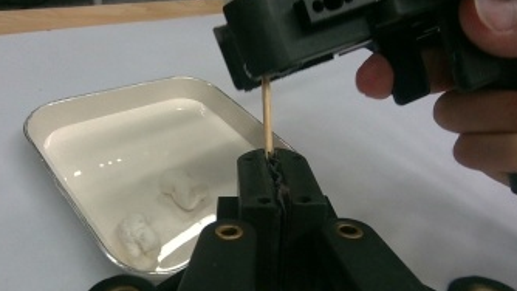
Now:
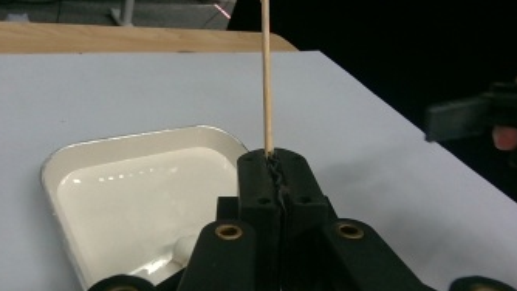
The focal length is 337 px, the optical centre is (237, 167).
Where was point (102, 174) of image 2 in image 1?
[86, 129]
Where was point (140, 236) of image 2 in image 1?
[129, 177]
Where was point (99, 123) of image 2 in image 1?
[77, 88]
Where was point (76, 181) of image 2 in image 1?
[61, 138]
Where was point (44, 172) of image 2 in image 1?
[28, 129]
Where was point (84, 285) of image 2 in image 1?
[80, 215]
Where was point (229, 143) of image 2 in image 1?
[205, 90]
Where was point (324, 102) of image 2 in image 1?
hidden
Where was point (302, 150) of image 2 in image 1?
[280, 94]
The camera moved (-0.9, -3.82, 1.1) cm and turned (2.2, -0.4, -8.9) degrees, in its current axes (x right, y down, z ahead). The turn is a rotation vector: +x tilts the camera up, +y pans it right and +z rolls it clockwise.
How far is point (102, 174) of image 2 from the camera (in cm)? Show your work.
In image 1: (86, 129)
Lens distortion: small
Corrected for the turn = (86, 129) rotated by (-2.2, 0.4, 8.9) degrees = (96, 120)
Parallax in y = 120 − 174 = -54 px
Pixels from centre = 120 − 167 = -47 px
Depth = (focal length × move down − pixels from centre × move ahead) ÷ parallax = (337 × (-3.82) − (-47) × 1.1) ÷ (-54) = (-1287.34 − (-51.7)) ÷ (-54) = -1235.64 ÷ (-54) = 22.9 cm
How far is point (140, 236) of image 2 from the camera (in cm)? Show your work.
In image 1: (129, 177)
Lens distortion: small
Corrected for the turn = (129, 177) rotated by (-2.2, 0.4, 8.9) degrees = (130, 173)
Parallax in y = 173 − 236 = -63 px
Pixels from centre = 173 − 167 = 6 px
Depth = (focal length × move down − pixels from centre × move ahead) ÷ parallax = (337 × (-3.82) − 6 × 1.1) ÷ (-63) = (-1287.34 − 6.6) ÷ (-63) = -1293.94 ÷ (-63) = 20.5 cm
